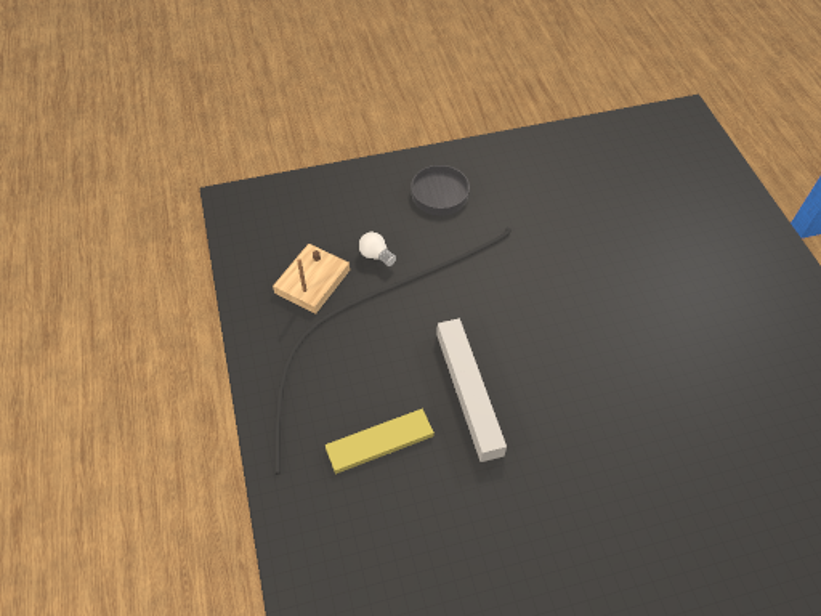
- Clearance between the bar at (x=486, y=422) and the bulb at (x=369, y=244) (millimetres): 95 millimetres
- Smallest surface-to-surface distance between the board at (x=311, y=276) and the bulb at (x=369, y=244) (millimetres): 19 millimetres
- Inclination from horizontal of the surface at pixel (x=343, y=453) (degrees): 0 deg
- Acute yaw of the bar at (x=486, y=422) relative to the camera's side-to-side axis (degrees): 75 deg
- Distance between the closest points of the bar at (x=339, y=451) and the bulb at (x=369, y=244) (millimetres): 172 millimetres
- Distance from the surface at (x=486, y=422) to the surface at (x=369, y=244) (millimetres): 237 millimetres
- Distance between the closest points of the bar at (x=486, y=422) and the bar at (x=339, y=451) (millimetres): 35 millimetres
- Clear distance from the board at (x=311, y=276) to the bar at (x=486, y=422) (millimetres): 122 millimetres
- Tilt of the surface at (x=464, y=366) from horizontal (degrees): 1 deg
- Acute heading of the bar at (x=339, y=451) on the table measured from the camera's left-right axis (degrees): 23 deg
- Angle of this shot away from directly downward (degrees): 34 deg
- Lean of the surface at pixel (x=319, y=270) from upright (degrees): 90 deg
